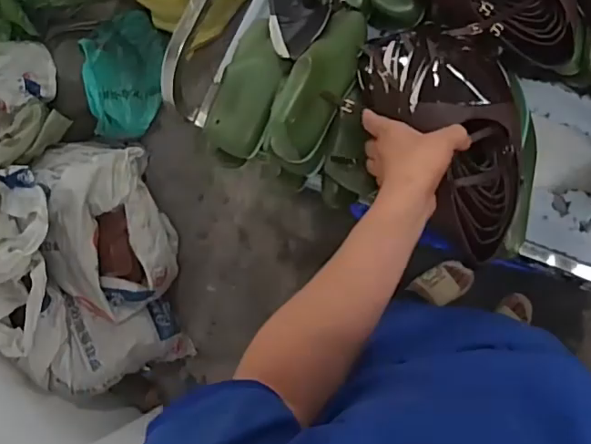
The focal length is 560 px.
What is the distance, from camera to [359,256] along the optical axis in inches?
20.51

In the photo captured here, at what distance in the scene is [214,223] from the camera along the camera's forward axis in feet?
5.770

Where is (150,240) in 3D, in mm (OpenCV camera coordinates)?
(-402, 56, 1511)

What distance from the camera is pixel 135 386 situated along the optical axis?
1678mm

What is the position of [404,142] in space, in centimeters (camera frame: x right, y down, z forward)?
(11.6, -8.5, 58.7)

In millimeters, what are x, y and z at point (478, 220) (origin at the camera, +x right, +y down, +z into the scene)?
(208, 0, 619)

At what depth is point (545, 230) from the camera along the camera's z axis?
0.799 meters

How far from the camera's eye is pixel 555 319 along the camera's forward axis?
1.476m

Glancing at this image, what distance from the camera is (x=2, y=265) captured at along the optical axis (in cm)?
130.7

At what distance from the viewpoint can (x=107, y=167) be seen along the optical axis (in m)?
1.487

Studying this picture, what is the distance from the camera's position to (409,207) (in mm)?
547

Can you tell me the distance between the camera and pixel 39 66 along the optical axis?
1722 mm
